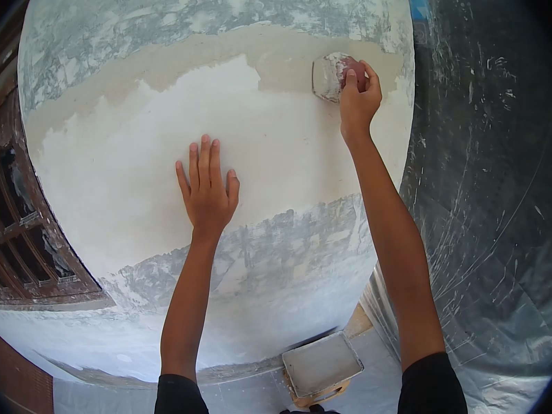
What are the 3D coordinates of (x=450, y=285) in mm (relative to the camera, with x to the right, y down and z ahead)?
(626, 275, 525)

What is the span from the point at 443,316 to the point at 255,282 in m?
0.778

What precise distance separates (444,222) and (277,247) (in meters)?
0.540

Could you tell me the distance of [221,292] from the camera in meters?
0.535

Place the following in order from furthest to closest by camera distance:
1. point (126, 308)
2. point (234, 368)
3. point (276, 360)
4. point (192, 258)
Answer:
point (276, 360) → point (234, 368) → point (126, 308) → point (192, 258)

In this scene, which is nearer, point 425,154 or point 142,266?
point 142,266

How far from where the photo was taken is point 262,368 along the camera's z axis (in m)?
1.093

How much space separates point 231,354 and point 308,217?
0.782 metres

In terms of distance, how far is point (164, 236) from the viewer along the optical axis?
38.6 cm

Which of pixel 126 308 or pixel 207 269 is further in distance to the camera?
pixel 126 308

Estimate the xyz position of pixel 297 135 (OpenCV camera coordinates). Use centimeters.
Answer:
(4.0, -13.4, 38.1)

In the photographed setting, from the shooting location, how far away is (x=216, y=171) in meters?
0.338

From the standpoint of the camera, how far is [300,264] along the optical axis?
1.889 feet

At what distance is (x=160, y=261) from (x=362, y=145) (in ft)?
1.528

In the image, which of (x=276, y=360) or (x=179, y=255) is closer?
(x=179, y=255)

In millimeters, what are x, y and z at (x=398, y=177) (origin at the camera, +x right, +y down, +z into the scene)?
(356, -87, 539)

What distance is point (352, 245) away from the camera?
0.617 meters

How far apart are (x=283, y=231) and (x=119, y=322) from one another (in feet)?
2.032

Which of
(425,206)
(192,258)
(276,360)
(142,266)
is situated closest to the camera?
(192,258)

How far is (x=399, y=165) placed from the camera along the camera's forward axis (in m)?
0.514

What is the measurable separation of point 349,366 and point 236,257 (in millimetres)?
924

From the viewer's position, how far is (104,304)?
0.433 metres

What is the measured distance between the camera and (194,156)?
0.326m
